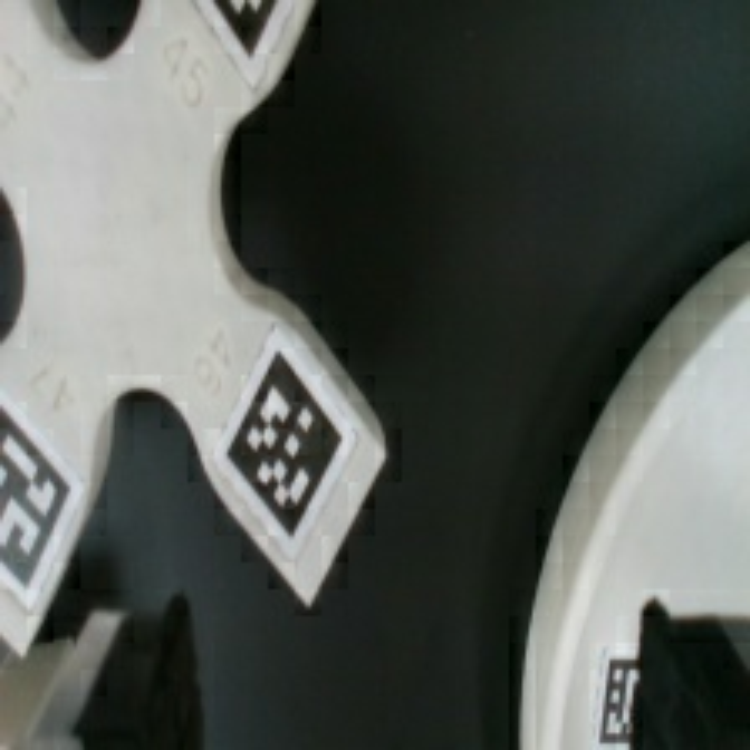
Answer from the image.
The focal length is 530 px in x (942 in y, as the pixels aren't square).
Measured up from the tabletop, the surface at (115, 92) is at 4 centimeters.
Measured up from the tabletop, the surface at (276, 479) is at 4 centimeters.
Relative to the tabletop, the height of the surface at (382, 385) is 0 centimeters.
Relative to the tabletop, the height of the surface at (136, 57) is 4 centimeters.
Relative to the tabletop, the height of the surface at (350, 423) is 4 centimeters.
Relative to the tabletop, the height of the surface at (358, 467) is 4 centimeters.
